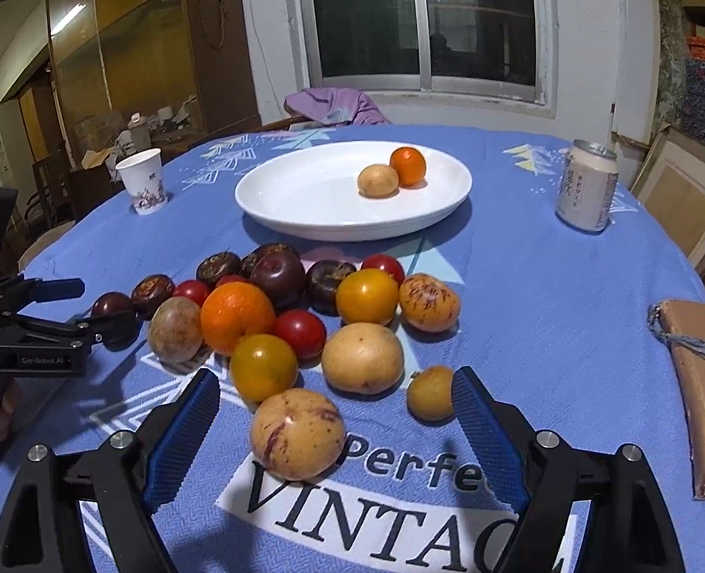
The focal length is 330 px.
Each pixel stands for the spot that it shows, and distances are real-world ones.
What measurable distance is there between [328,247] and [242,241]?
0.092 meters

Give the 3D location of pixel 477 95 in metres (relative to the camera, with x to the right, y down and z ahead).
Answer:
(0.570, -0.849, 1.231)

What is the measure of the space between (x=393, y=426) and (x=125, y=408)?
0.168 metres

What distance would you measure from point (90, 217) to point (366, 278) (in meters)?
0.507

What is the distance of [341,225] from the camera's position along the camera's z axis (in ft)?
0.818

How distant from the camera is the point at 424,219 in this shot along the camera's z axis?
0.268 meters

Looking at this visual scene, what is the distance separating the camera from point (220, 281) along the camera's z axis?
0.233 metres

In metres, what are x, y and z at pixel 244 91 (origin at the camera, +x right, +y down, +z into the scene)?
(-0.494, -0.912, 1.303)

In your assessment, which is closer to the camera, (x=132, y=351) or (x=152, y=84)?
(x=132, y=351)

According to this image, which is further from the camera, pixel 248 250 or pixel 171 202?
pixel 171 202

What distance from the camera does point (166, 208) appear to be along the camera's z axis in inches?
16.35

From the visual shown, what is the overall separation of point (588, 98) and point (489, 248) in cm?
136.0

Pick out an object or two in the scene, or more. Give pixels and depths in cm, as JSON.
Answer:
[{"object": "speckled yellow fruit", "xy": [297, 434], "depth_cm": 12.8}]

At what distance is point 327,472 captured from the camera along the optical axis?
0.142 meters

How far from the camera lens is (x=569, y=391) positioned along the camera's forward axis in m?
0.160

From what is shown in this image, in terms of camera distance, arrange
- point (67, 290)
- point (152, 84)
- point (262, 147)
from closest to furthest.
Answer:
1. point (67, 290)
2. point (262, 147)
3. point (152, 84)

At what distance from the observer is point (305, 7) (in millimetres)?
1157

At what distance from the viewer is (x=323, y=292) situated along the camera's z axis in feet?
0.732
